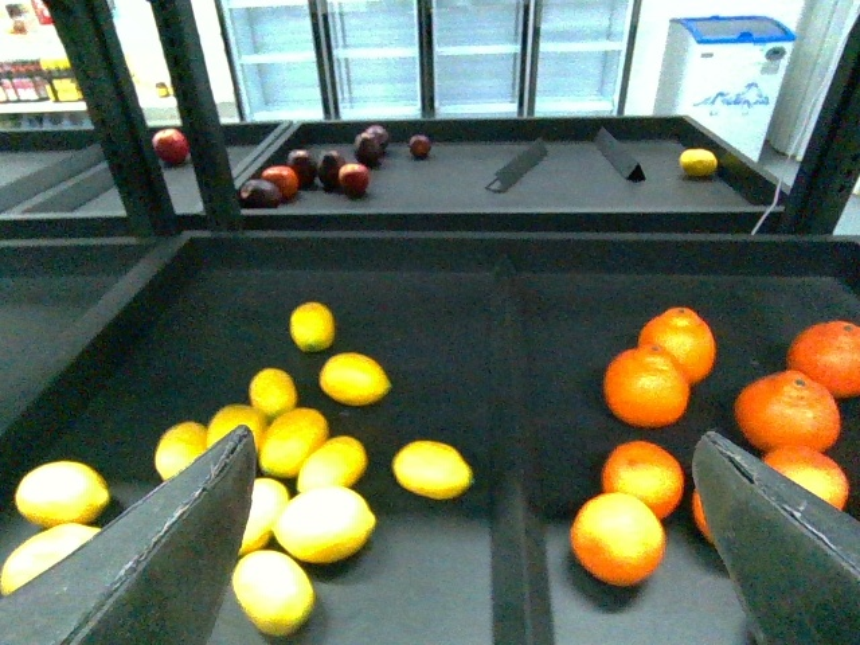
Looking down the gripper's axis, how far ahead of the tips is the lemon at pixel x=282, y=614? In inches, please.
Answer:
About 6.5 in.
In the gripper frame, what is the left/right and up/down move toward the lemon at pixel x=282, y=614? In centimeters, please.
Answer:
Left: 12.2 cm, down: 32.3 cm.
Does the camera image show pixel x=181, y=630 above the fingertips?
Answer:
No.
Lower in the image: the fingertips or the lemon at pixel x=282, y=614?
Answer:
The lemon at pixel x=282, y=614.
